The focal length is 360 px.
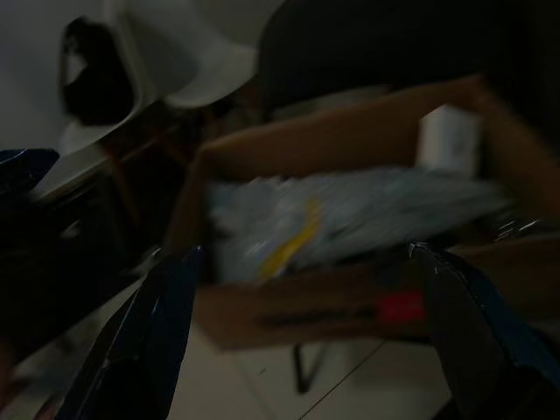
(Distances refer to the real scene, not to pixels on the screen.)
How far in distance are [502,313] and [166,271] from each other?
2.99 inches

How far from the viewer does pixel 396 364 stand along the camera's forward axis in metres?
0.817

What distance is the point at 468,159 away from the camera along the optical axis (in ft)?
1.654

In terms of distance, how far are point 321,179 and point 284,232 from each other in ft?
0.233

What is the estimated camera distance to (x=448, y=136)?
508 millimetres

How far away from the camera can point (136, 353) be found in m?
0.068

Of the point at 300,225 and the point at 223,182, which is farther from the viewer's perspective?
the point at 223,182

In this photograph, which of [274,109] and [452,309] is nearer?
[452,309]

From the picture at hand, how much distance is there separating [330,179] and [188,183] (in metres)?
0.269

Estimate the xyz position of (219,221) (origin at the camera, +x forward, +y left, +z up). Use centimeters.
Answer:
(55.5, 9.5, -2.8)

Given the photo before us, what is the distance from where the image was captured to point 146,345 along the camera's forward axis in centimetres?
7.0

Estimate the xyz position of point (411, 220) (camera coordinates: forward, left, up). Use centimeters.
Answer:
(35.1, -12.9, -1.6)

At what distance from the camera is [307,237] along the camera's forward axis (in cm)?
35.5

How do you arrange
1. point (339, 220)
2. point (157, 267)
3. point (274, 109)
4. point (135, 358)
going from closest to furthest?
1. point (135, 358)
2. point (157, 267)
3. point (339, 220)
4. point (274, 109)

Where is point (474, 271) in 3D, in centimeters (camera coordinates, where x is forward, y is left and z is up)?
(8.7, -4.7, -1.7)

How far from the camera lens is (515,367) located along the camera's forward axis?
65 millimetres

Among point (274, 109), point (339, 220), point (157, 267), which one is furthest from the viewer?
point (274, 109)

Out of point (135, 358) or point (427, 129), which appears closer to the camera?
point (135, 358)

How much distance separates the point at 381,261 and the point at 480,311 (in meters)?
0.279

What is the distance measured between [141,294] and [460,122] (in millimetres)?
538

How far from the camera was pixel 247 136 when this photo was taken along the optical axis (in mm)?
606

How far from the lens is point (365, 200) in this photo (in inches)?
14.10
